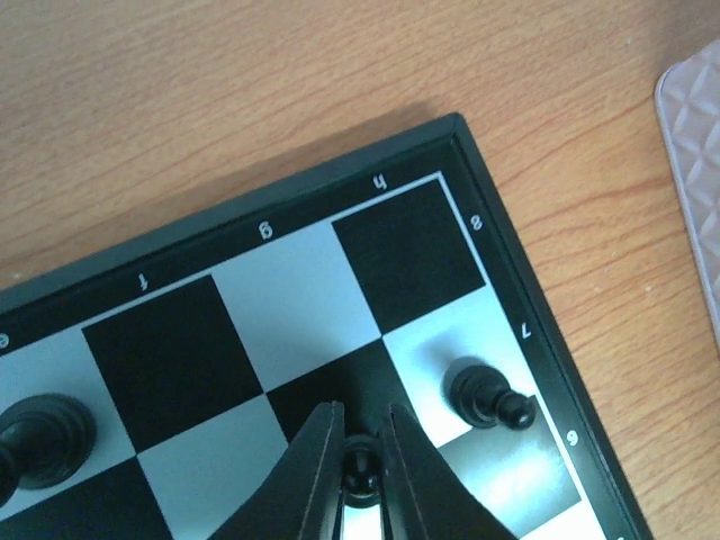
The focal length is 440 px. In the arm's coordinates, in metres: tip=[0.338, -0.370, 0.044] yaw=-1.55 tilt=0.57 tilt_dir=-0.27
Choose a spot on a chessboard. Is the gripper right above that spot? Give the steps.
Chessboard: pixel (351, 278)
Going straight down, the gripper lands at: (362, 432)
Offset right in the image ~ 0.000 m
Offset up in the image ~ 0.034 m
Image right, in the arm's axes = (cos(yaw), sin(yaw)) = (cos(-1.55), sin(-1.55)) = (0.021, -1.000)
Image up, in the arm's axes = (-sin(yaw), cos(yaw)) = (1.000, 0.021)
Move = offset right * image right + offset up * image up = 0.000 * (0.021, -1.000) + 0.034 * (1.000, 0.021) = (0.034, 0.001) m
Goal = tip + move = (0.338, -0.370) + (0.034, 0.001) = (0.372, -0.369) m
Length of the move = sqrt(0.034**2 + 0.001**2) = 0.034 m
Lined up (within 0.02 m)? 0.034 >= 0.02, so no
